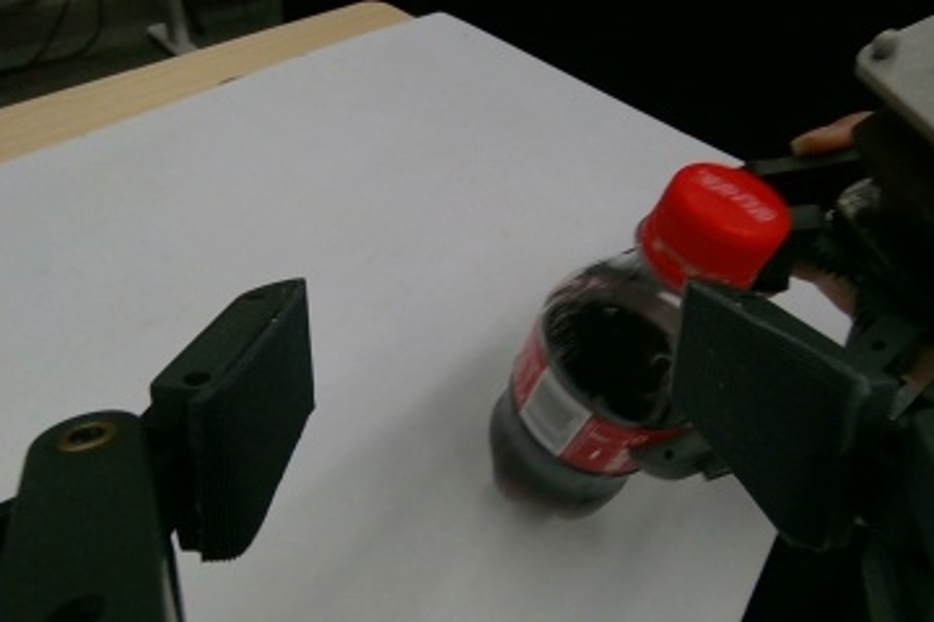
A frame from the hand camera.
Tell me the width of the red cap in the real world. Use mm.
29 mm wide.
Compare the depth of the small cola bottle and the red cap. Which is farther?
My answer is the small cola bottle.
